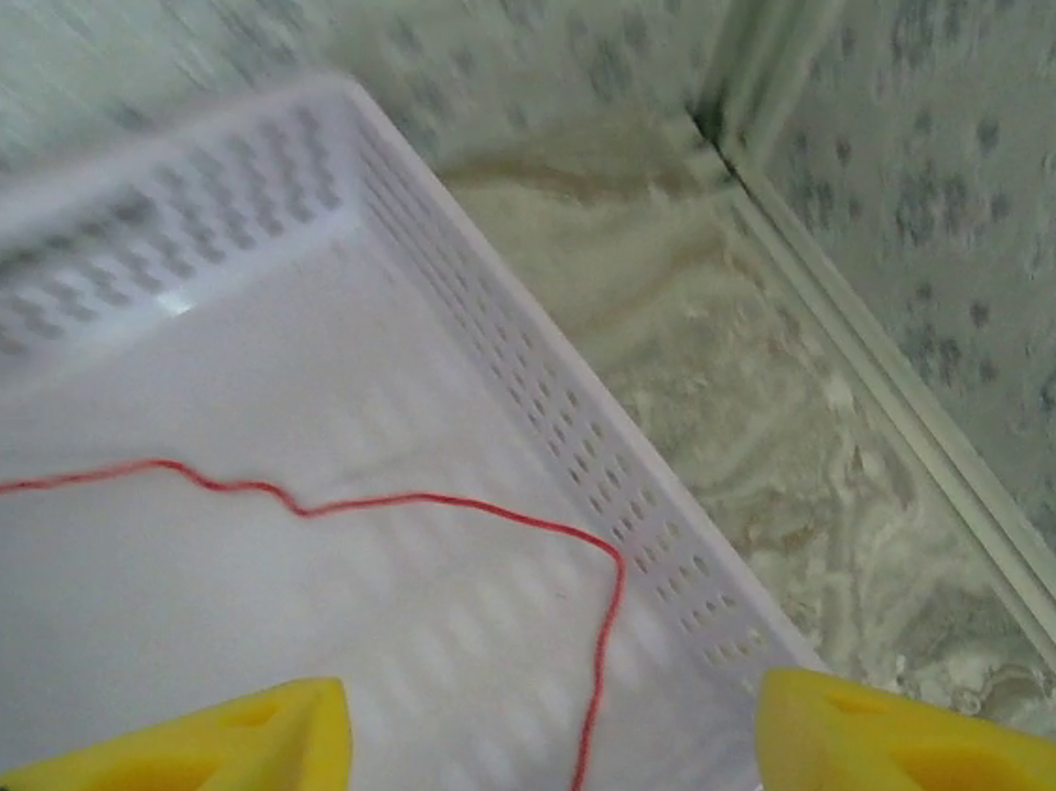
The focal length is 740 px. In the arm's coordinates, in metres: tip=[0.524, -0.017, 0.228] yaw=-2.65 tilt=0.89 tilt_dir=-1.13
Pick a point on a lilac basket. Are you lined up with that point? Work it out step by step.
Lilac basket: at (506, 339)
Spot straight below the gripper: (516, 756)
Gap right in the image ~ -0.006 m
Gap up in the image ~ 0.150 m
Image right, in the arm's axes = (cos(yaw), sin(yaw)) = (cos(-2.65), sin(-2.65)) = (-0.882, -0.472)
Image up, in the arm's axes = (-sin(yaw), cos(yaw)) = (0.472, -0.882)
Move = gap right * image right + gap up * image up = -0.006 * (-0.882, -0.472) + 0.150 * (0.472, -0.882) = (0.076, -0.129) m
Goal = tip + move = (0.524, -0.017) + (0.076, -0.129) = (0.600, -0.146) m
Length of the move = sqrt(0.076**2 + (-0.129)**2) = 0.150 m
Lined up (within 0.02 m)? 0.150 >= 0.02, so no
